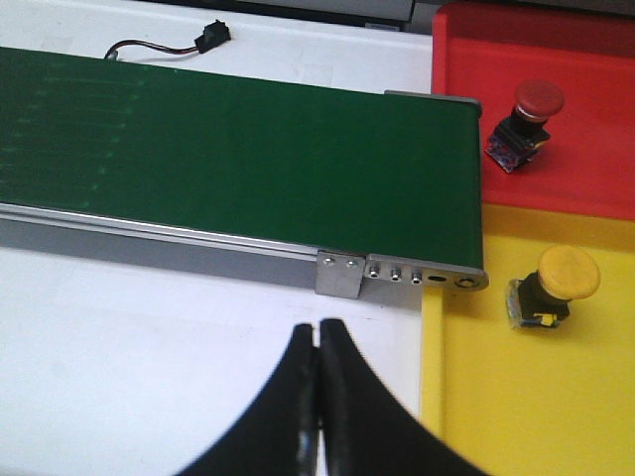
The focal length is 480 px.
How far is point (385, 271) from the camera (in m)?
0.328
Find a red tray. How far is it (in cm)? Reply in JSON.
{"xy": [490, 47], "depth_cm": 53.3}
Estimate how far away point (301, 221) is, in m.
0.336
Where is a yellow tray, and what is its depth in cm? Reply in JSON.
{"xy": [532, 402], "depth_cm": 33.8}
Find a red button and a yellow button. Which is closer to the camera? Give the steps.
Red button: at (539, 98), depth ≈ 38.5 cm
Yellow button: at (568, 272), depth ≈ 31.2 cm
Comparison: 31.2 < 38.5
Closer to the camera: yellow button
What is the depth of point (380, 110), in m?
0.389
